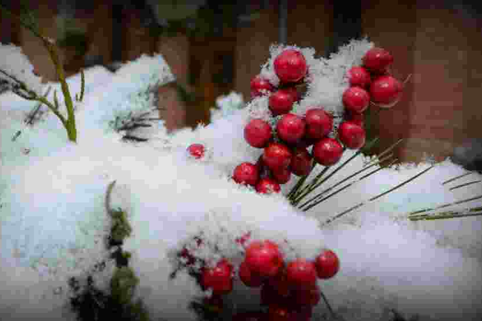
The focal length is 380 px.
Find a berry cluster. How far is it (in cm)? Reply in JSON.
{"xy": [314, 121], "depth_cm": 11.5}
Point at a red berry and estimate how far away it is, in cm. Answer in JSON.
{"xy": [264, 258], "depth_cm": 9.4}
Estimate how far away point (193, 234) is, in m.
0.10
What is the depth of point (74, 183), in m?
0.11
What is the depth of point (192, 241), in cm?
10.4
